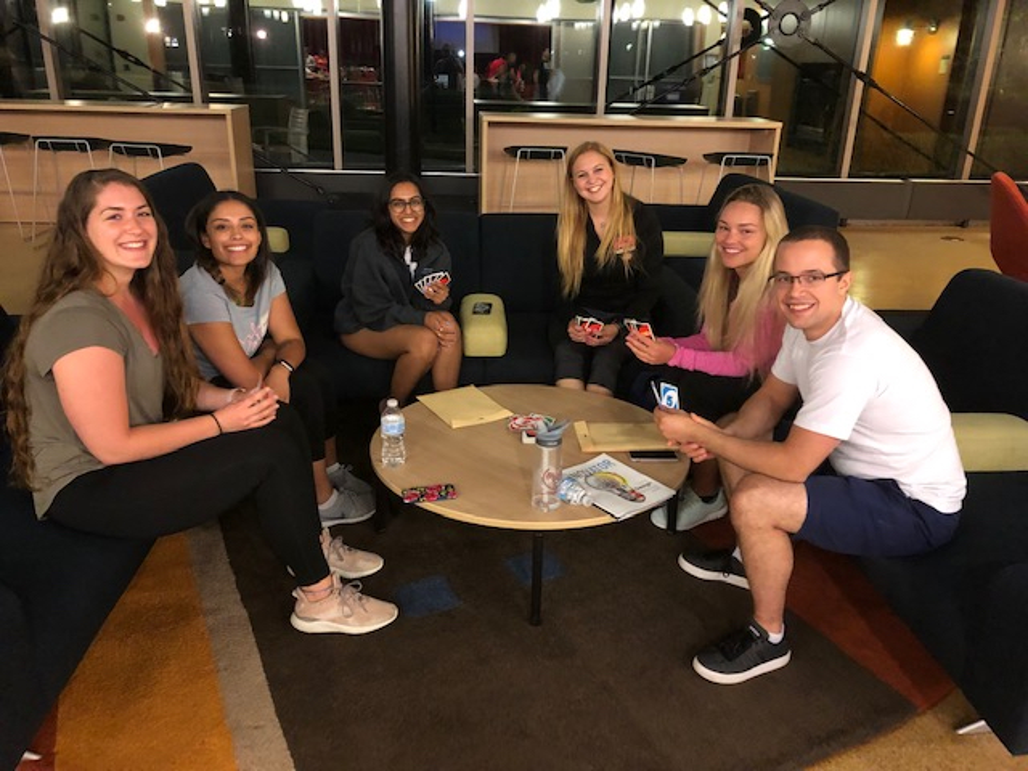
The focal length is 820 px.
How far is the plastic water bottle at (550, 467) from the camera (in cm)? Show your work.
Edge pixels: (550, 423), (544, 511)
Real span across the view ~ 23.8 cm
Apparent span = sqrt((550 - 544)**2 + (511 - 423)**2) = 88 px
Depth = focal length * real span / apparent span = 820 * 23.8 / 88 = 221.8 cm
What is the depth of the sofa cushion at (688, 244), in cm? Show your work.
Edge pixels: (663, 244), (712, 245)
Real span across the view ~ 25.0 cm
Apparent span = sqrt((712 - 663)**2 + (245 - 244)**2) = 49 px
Depth = focal length * real span / apparent span = 820 * 25.0 / 49 = 418.4 cm
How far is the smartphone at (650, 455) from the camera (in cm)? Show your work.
Edge pixels: (629, 455), (677, 455)
Real span across the view ~ 14.9 cm
Apparent span = 677 - 629 = 48 px
Depth = focal length * real span / apparent span = 820 * 14.9 / 48 = 254.5 cm
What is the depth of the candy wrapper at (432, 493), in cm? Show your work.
Edge pixels: (401, 496), (456, 491)
Real span across the view ~ 15.2 cm
Apparent span = sqrt((456 - 401)**2 + (496 - 491)**2) = 55 px
Depth = focal length * real span / apparent span = 820 * 15.2 / 55 = 226.6 cm
